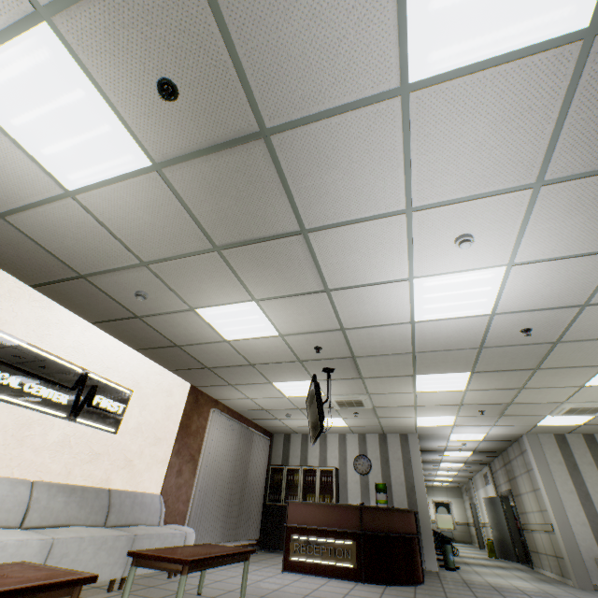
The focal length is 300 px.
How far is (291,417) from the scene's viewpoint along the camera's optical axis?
352 inches

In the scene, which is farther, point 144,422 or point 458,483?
point 458,483

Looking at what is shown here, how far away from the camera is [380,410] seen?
25.6 feet

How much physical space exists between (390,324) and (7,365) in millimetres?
5024

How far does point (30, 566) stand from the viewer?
2.21m

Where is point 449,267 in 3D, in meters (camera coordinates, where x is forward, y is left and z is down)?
(3.30, -1.66, -0.35)

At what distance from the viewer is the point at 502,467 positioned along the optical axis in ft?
37.5

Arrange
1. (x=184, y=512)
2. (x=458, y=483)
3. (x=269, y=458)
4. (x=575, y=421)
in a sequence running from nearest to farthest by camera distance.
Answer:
(x=184, y=512) → (x=575, y=421) → (x=269, y=458) → (x=458, y=483)

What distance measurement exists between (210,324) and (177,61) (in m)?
3.45

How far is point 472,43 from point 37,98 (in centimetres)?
293

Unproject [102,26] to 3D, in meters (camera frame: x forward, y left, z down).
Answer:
(1.80, 1.18, -1.64)

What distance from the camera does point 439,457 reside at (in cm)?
1276

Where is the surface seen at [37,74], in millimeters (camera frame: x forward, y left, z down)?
(2029, 1772, -1525)

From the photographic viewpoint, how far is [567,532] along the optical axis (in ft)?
24.1

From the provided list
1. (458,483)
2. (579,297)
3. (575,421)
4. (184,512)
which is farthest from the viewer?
(458,483)

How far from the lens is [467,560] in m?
10.7

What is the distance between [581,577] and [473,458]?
18.4 ft

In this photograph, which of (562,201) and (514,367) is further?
(514,367)

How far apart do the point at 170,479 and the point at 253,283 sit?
16.3ft

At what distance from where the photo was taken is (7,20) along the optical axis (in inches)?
71.1

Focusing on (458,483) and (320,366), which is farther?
(458,483)

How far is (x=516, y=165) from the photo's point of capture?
233 centimetres

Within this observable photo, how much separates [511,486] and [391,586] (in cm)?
793
